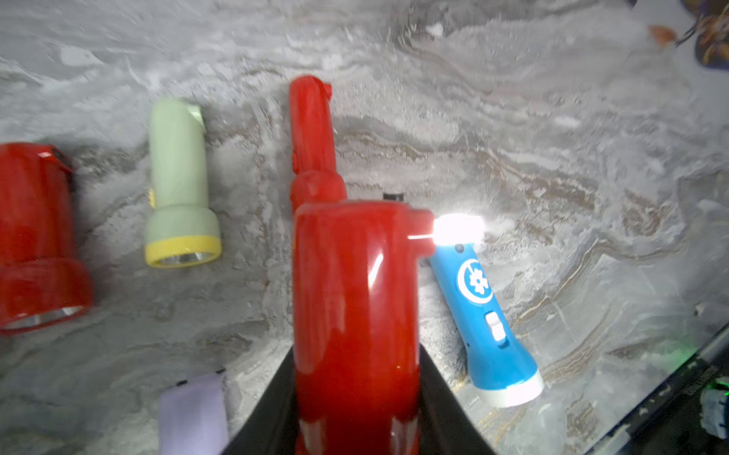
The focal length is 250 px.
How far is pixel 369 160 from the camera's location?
239mm

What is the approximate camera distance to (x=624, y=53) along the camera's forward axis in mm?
313

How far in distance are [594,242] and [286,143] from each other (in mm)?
313

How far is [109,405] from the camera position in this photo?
0.175 metres

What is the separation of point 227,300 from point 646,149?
0.455 meters

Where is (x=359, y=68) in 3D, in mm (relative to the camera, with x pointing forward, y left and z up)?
(259, -1, 140)

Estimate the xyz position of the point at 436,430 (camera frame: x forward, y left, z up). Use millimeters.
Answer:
(62, -19, -49)

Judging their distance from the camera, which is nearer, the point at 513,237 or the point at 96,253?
the point at 96,253

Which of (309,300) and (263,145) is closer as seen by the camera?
(309,300)

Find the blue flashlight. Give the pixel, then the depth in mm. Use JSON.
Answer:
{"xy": [483, 315], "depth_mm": 187}

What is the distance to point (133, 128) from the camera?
0.711ft

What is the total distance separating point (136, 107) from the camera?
22.1cm

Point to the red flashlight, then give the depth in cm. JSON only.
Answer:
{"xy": [355, 315], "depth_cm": 6.2}

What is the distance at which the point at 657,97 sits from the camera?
1.001 ft

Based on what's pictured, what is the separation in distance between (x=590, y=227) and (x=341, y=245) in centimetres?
30.6

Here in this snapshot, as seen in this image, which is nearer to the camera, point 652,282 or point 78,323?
point 78,323

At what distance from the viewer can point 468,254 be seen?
20.1 centimetres

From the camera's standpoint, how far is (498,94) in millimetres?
274

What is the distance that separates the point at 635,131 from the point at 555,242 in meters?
0.174
